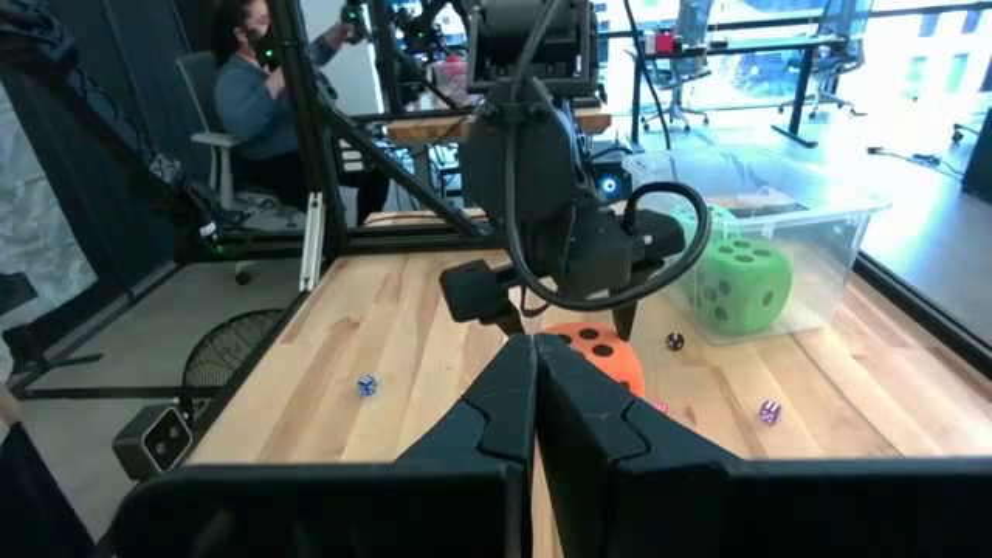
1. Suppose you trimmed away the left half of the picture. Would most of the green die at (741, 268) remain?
yes
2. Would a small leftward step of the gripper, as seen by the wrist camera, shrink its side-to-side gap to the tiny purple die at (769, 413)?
no
